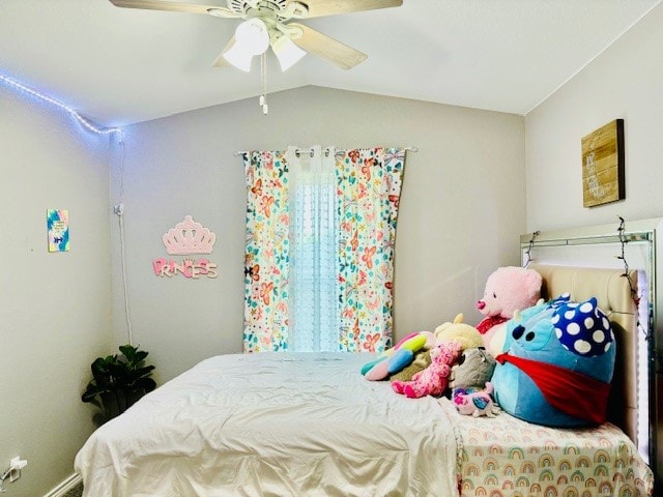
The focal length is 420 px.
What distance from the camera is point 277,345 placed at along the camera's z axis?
9.87ft

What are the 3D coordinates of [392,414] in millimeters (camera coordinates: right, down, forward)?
(255, 698, 1758)

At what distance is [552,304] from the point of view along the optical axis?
188 cm

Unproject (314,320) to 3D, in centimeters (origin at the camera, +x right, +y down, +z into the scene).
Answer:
(-12, 52, 302)

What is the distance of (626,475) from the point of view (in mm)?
1538

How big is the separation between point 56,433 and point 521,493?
261 cm

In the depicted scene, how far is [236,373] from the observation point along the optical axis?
2.38m

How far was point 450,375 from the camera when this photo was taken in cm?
201

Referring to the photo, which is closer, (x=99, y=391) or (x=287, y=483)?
(x=287, y=483)

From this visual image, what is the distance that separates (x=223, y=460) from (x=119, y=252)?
2.06 meters

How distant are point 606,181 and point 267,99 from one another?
88.4 inches

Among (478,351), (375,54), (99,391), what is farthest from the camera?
(99,391)

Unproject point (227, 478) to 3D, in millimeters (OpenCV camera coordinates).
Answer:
(-415, 919, 1668)

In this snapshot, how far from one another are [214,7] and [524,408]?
191 cm

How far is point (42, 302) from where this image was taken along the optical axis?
97.3 inches

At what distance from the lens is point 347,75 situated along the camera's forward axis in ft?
9.10

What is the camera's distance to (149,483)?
1.69 meters

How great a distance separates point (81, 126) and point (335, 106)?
1.76 meters

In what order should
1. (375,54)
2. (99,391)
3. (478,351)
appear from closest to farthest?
1. (478,351)
2. (375,54)
3. (99,391)

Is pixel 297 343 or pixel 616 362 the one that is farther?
pixel 297 343

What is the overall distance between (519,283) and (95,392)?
2.79 m

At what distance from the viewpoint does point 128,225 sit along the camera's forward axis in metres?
3.17

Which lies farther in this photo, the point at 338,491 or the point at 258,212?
the point at 258,212
